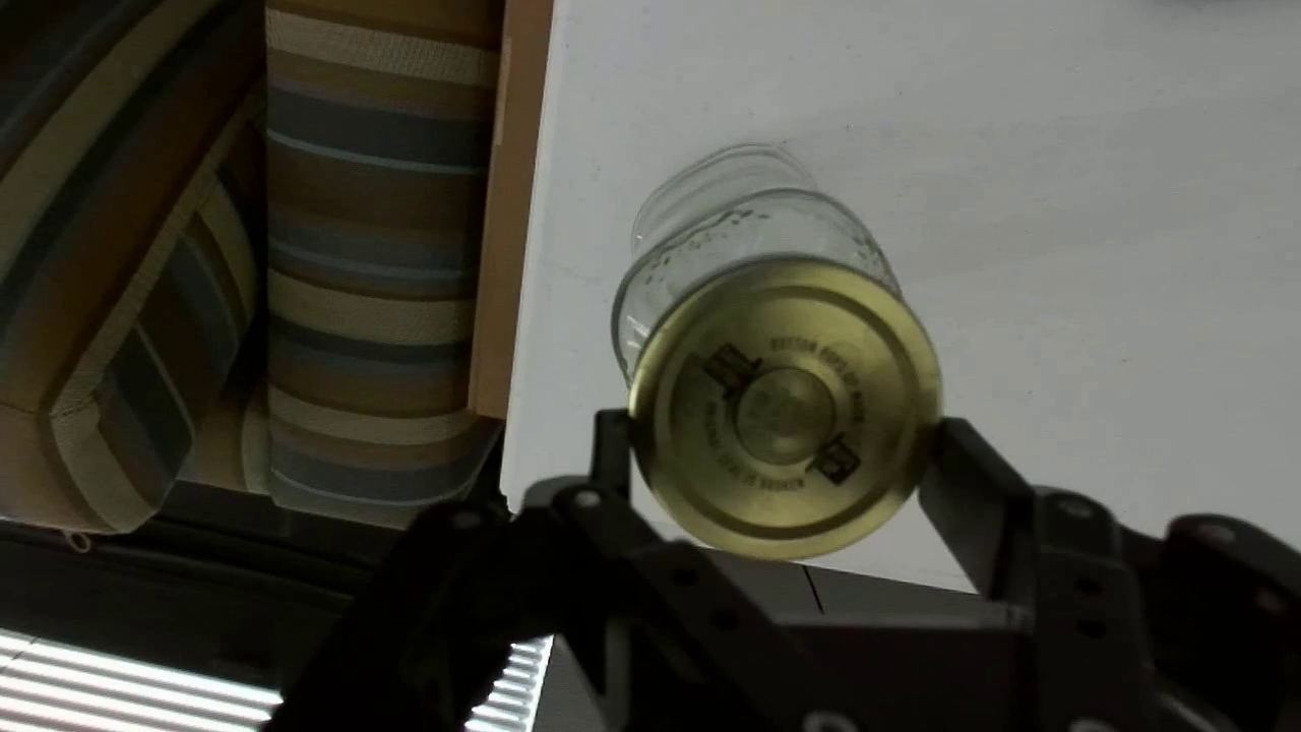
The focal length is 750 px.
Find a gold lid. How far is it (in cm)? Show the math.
Pixel: (784, 405)
Edge pixels: (630, 408), (939, 408)
Span in pixels = 939 − 630 = 309 px
True span ≈ 6.6 cm
Distance from the camera = focal length × true span / span in pixels = 750 × 6.6 / 309 = 16.0 cm
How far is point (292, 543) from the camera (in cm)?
67.5
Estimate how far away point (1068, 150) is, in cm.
31.5
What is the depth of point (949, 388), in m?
0.363
